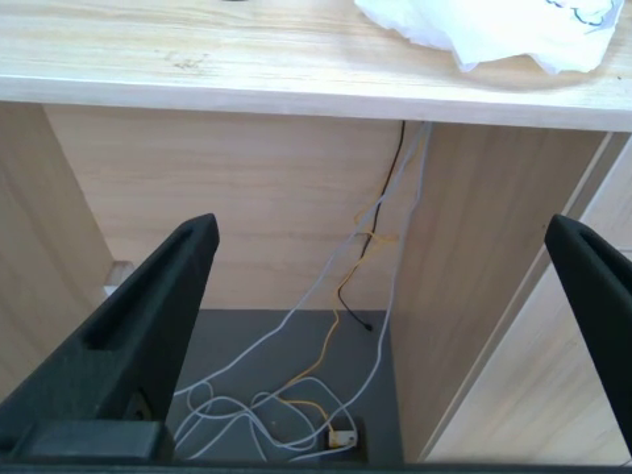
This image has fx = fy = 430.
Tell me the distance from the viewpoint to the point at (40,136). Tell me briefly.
About 87.4 centimeters.
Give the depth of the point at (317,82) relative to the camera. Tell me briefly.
30.0 centimeters or so.
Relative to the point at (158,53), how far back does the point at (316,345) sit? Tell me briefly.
Something like 89.6 centimeters.
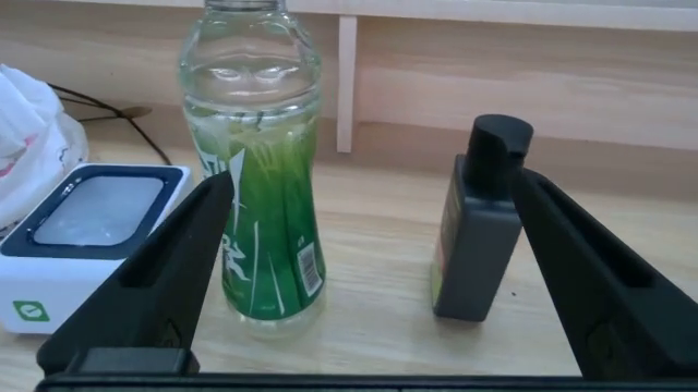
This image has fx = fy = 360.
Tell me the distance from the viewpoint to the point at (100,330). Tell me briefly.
About 6.5 centimeters.
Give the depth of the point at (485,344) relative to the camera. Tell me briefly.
24.0 centimeters or so.
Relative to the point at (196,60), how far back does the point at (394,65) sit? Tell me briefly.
Something like 33.2 centimeters.
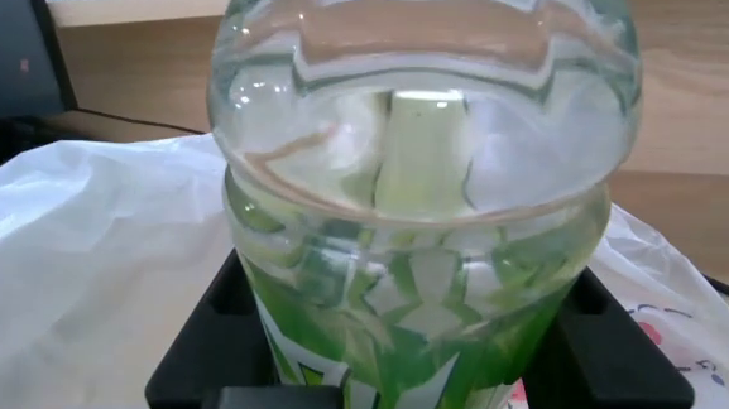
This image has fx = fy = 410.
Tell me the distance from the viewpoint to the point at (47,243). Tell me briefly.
About 10.8 centimeters.
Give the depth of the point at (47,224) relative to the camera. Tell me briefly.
10.6 centimeters or so.
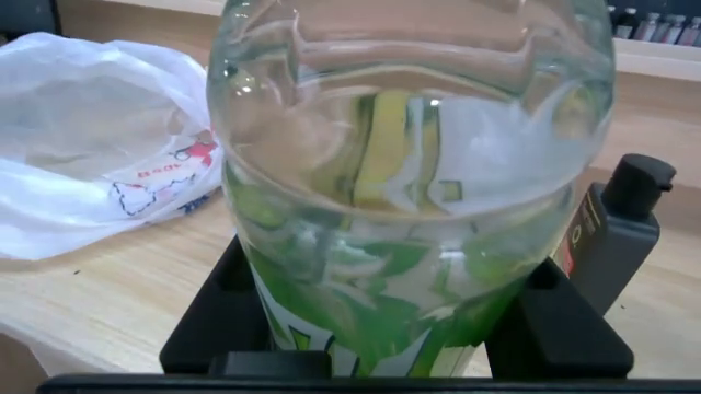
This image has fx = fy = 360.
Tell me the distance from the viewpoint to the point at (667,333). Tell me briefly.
About 30.0 centimeters.
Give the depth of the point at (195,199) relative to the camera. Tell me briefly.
38.8 centimeters or so.
